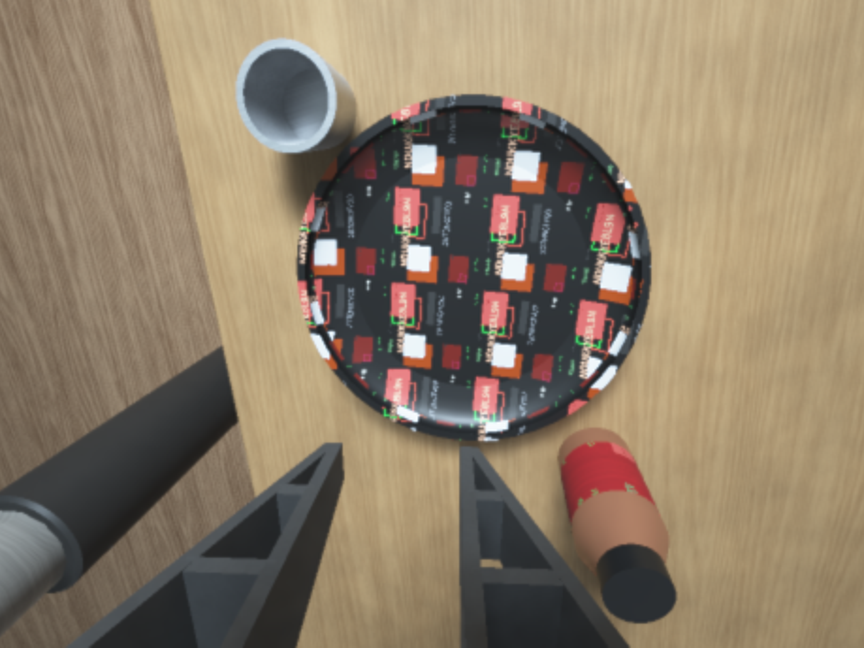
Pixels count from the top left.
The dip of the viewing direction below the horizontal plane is 70°.
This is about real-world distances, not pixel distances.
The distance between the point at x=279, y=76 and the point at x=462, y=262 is 13.1cm.
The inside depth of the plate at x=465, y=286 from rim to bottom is 1.5cm.
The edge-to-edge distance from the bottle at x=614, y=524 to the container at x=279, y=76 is 21.3cm.
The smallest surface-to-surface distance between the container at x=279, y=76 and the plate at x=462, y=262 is 0.6cm.
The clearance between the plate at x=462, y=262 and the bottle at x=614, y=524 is 2.2cm.
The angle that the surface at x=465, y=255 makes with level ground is 0°.
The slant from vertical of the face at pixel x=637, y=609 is 90°.
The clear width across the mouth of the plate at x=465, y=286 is 17.8cm.
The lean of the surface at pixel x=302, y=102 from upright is 90°.
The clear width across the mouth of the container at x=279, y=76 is 4.0cm.
